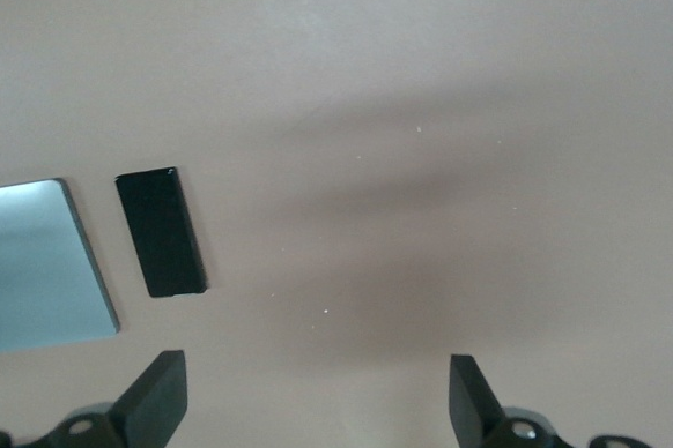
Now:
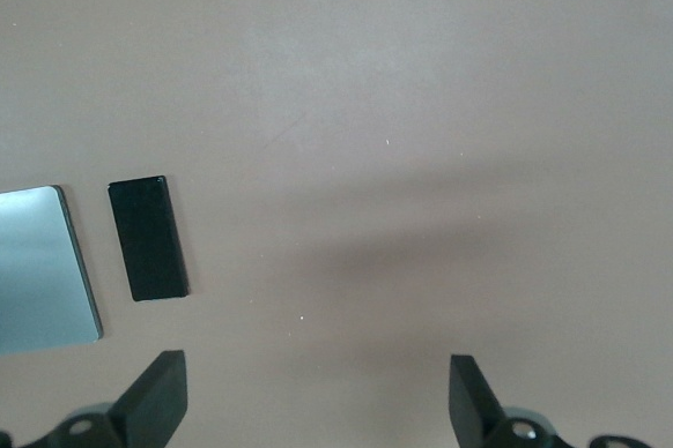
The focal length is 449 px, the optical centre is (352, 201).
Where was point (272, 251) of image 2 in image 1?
[294, 244]
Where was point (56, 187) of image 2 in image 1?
[58, 180]
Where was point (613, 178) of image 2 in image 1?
[661, 166]
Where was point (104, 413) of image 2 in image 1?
on the gripper
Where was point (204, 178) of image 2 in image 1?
[218, 169]
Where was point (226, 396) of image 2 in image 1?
[249, 386]
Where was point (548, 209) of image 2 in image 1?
[589, 199]
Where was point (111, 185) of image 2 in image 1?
[118, 177]
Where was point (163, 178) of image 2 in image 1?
[174, 170]
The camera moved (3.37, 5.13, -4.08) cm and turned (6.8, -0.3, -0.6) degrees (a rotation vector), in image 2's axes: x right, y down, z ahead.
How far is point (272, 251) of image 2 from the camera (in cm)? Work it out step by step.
Match in image 1: (294, 244)
Lens distortion: small
With the camera's turn undone = (294, 244) rotated by (-6.8, 0.3, 0.6) degrees = (295, 298)
Disparity in y = 298 - 251 = 47 px
Pixels from centre = 298 - 201 = 97 px
Depth = (focal length × move down - pixels from centre × move ahead) / disparity = (449 × 5.13 - 97 × (-4.08)) / 47 = (2303.37 - (-395.76)) / 47 = 2699.13 / 47 = 57.4 cm
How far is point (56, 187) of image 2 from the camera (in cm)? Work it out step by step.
Match in image 1: (58, 180)
Lens distortion: small
With the camera's turn undone = (58, 180) rotated by (-6.8, 0.3, 0.6) degrees = (61, 230)
Disparity in y = 230 - 187 = 43 px
Pixels from centre = 230 - 201 = 29 px
Depth = (focal length × move down - pixels from centre × move ahead) / disparity = (449 × 5.13 - 29 × (-4.08)) / 43 = (2303.37 - (-118.32)) / 43 = 2421.69 / 43 = 56.3 cm
